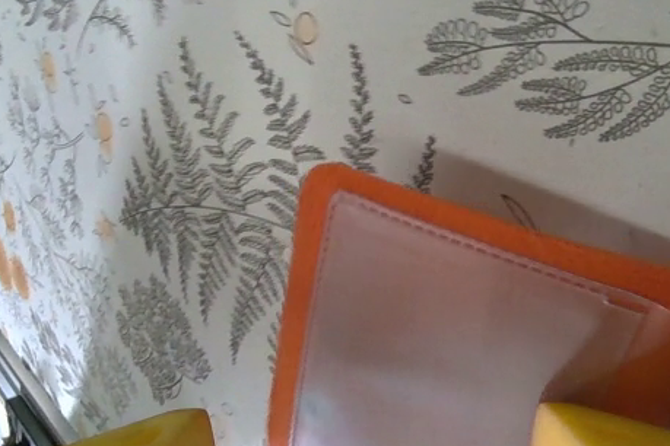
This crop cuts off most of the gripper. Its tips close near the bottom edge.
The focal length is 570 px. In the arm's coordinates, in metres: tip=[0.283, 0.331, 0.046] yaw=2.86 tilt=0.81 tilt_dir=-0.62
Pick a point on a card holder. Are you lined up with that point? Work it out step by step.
Card holder: at (437, 407)
Going straight down, the gripper lands at: (427, 402)
Gap right in the picture ≈ 0.001 m
Gap up in the picture ≈ -0.001 m
Picture right, in the arm's axes = (cos(yaw), sin(yaw)) = (cos(2.86), sin(2.86)) = (-0.961, 0.278)
Picture up, in the arm's axes = (-sin(yaw), cos(yaw)) = (-0.278, -0.961)
Move = gap right * picture right + gap up * picture up = 0.001 * (-0.961, 0.278) + (-0.001) * (-0.278, -0.961) = (-0.001, 0.001) m
Target = tip + move = (0.283, 0.331) + (-0.001, 0.001) = (0.282, 0.332) m
Distance to move = sqrt((-0.001)^2 + 0.001^2) = 0.001 m
Lined up (within 0.02 m)? 0.001 < 0.02, so yes
